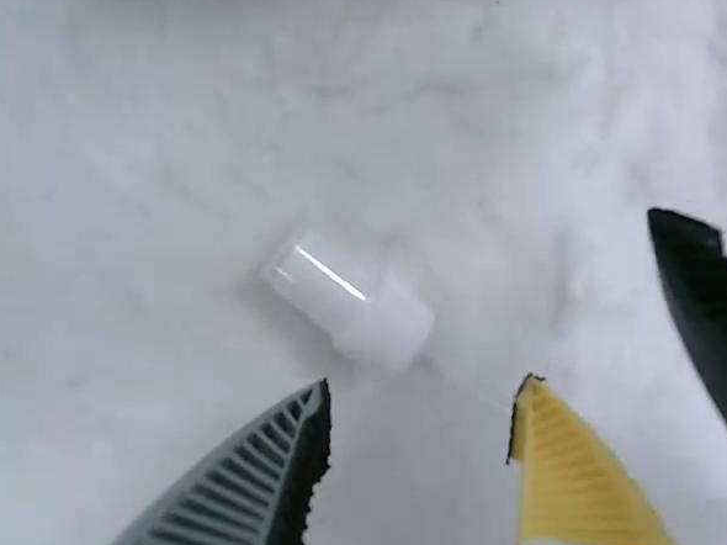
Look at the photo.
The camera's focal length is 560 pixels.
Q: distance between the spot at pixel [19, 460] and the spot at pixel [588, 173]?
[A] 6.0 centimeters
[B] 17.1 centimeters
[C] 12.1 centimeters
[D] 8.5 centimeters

B

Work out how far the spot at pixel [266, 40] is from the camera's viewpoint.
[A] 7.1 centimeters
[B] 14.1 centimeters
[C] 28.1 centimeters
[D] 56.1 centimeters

B

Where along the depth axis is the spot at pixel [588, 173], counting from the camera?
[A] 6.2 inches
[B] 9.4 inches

A

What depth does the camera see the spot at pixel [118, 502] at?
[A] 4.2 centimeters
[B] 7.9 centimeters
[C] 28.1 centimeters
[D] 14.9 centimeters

D

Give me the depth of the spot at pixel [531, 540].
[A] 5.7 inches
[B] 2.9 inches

B

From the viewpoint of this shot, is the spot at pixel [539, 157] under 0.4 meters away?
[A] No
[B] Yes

B

